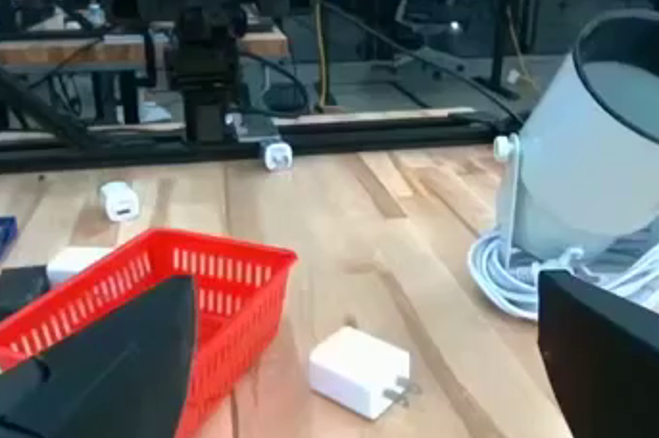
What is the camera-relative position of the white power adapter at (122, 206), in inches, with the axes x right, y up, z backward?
[-7.3, -0.2, -23.0]
